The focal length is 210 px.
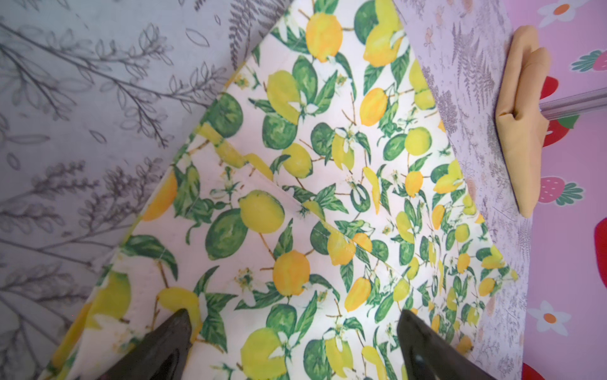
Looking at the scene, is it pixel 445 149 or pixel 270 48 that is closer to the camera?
pixel 270 48

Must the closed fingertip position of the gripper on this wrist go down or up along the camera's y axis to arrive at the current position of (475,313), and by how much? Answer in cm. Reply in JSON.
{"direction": "down", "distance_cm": 9.1}

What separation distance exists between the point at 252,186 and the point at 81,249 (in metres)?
0.07

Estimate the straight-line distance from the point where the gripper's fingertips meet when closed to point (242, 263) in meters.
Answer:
0.03

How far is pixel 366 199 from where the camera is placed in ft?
0.51

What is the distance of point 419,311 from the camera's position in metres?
0.20

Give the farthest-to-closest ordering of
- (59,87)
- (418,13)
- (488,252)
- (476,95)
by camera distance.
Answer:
(476,95)
(488,252)
(418,13)
(59,87)

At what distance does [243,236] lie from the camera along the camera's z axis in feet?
0.34

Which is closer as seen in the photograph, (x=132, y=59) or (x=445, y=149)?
(x=132, y=59)

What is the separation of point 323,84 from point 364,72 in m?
0.03

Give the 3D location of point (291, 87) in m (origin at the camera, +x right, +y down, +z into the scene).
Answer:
(-0.003, -0.056, 0.116)

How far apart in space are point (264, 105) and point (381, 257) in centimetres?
13.4

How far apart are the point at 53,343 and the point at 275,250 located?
0.09 m

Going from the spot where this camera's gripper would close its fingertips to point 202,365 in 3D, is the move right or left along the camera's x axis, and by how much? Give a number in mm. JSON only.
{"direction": "left", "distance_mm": 41}

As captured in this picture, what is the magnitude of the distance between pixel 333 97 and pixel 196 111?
79 millimetres

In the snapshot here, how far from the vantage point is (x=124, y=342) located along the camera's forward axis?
0.08 meters

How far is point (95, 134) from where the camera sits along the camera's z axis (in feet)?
0.27

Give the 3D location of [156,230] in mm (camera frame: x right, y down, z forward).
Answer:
(-56, 13, 85)

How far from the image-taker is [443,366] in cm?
6.6

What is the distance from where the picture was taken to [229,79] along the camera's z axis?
10.6cm

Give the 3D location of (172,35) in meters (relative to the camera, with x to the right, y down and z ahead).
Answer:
(-0.056, -0.067, 0.095)

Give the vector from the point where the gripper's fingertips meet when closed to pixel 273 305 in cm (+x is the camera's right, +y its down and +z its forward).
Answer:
(-1.2, 0.4, 1.8)

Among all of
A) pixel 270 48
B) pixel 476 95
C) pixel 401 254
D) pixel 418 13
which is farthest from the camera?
pixel 476 95

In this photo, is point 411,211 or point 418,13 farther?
point 418,13

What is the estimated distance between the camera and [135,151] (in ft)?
0.29

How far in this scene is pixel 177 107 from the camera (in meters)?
0.10

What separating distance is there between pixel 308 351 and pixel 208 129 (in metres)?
0.13
